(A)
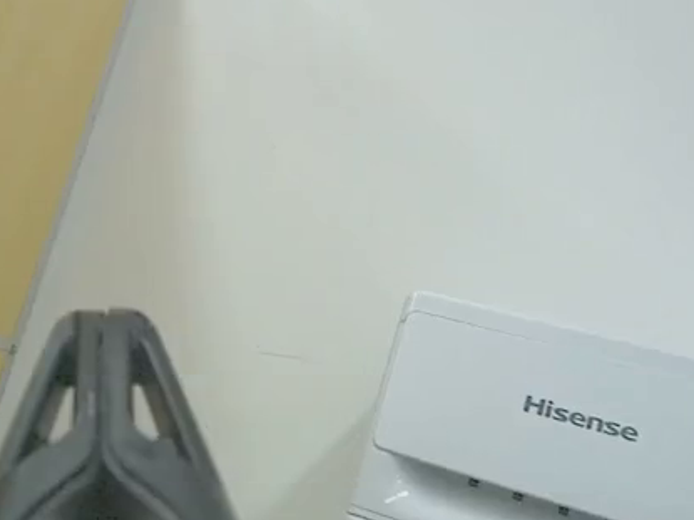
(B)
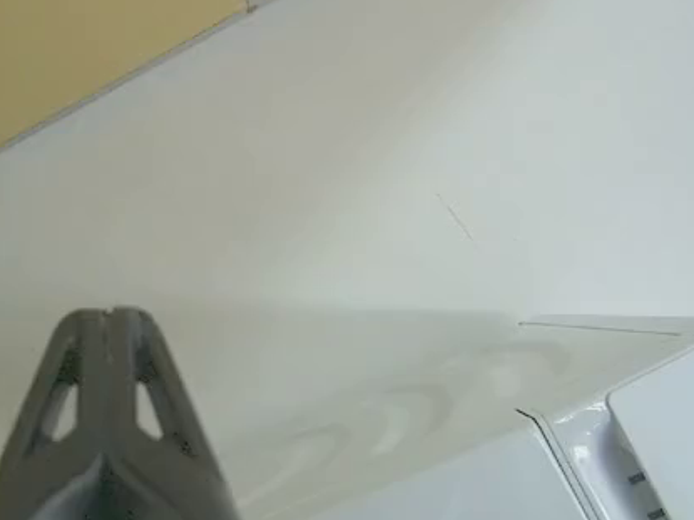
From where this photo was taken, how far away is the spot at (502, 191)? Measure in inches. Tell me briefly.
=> About 41.3 inches.
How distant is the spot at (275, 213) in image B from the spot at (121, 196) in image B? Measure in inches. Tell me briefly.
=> About 8.1 inches.
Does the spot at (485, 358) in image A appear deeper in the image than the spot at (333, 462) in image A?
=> No
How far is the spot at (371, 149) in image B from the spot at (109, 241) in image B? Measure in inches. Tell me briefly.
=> Roughly 14.0 inches.
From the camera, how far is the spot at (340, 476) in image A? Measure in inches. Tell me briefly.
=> Somewhere near 37.9 inches.
